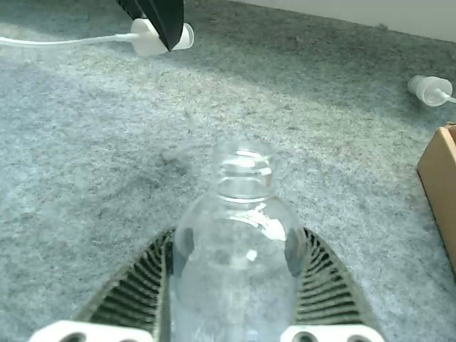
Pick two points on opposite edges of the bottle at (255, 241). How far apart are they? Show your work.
Real span ≈ 4.7 cm
Endpoints: (174, 241), (304, 241)
Span in the image = 304 - 174 = 130 px
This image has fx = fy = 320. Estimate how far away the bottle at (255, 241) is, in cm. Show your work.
Distance from the camera = focal length · real span / span in the image = 320 · 4.7 / 130 = 11.6 cm
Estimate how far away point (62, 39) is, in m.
0.36
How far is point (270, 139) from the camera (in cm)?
26.8
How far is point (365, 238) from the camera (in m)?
0.21
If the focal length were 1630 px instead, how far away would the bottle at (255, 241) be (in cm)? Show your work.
Distance from the camera = focal length · real span / span in the image = 1630 · 4.7 / 130 = 58.9 cm
